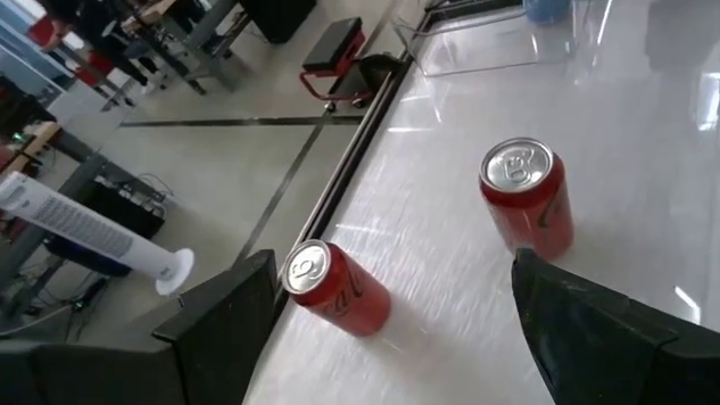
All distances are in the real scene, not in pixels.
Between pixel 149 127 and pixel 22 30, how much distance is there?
1681mm

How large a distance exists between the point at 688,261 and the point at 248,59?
3955mm

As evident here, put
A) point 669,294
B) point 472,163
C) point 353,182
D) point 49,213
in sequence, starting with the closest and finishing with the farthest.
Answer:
point 669,294 < point 472,163 < point 353,182 < point 49,213

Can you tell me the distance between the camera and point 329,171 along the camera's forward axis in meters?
2.09

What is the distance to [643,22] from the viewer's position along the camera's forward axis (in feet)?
1.53

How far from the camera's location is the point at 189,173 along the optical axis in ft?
9.76

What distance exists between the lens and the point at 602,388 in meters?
0.07

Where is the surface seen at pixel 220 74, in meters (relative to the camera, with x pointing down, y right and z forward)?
(-1.166, -1.275, 3.363)

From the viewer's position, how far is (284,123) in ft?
8.70

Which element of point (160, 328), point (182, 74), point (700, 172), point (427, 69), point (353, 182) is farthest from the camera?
point (182, 74)

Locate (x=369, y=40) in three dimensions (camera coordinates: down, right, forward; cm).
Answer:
(-116.7, 6.6, 265.8)

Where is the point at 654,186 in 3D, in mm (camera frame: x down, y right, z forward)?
(-16, 284, 350)

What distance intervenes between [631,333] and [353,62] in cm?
241.1

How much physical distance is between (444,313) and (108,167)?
290.5cm

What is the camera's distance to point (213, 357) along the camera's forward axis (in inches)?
2.73

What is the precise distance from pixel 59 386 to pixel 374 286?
1.178 ft

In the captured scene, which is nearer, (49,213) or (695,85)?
(695,85)

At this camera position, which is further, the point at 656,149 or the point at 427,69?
the point at 427,69

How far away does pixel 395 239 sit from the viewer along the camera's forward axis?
0.47 m

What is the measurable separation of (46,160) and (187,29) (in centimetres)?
149.2

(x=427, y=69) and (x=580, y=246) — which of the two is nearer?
(x=580, y=246)

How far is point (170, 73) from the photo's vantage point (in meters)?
4.25

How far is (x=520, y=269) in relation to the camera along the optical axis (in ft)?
0.32
